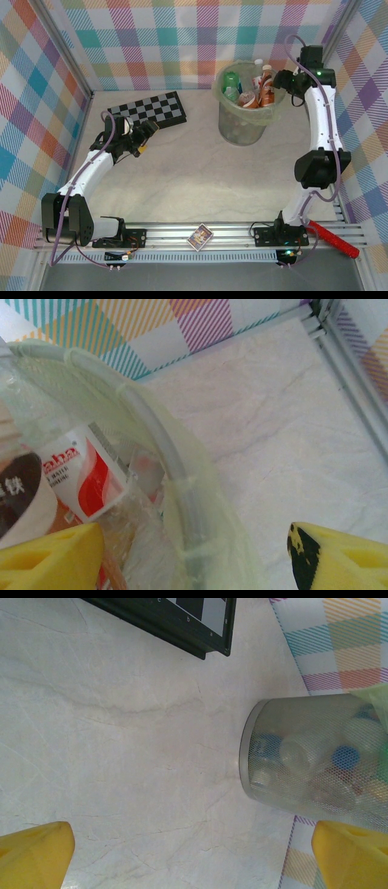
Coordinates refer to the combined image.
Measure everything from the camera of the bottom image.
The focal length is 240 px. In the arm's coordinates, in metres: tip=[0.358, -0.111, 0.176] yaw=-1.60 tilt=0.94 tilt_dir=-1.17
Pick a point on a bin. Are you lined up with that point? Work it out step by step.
Bin: pixel (304, 755)
Where the gripper would land if lowered vertically: (40, 774)
Gap right in the picture ≈ 0.313 m
Gap up in the picture ≈ -0.014 m (measured in the arm's xy plane; from this camera angle, the point appears above the landing spot)
Picture right, in the arm's axes = (cos(yaw), sin(yaw)) = (cos(-1.60), sin(-1.60)) = (-0.029, -1.000)
Picture up, in the arm's axes = (-sin(yaw), cos(yaw)) = (1.000, -0.029)
Move = gap right × picture right + gap up × picture up = 0.313 × (-0.029, -1.000) + (-0.014) × (1.000, -0.029) = (-0.023, -0.313) m
Goal = tip + move = (0.358, -0.111) + (-0.023, -0.313) = (0.335, -0.424) m
Distance to move = √((-0.023)² + (-0.313)²) = 0.314 m
Lined up (within 0.02 m)? 0.314 ≥ 0.02, so no
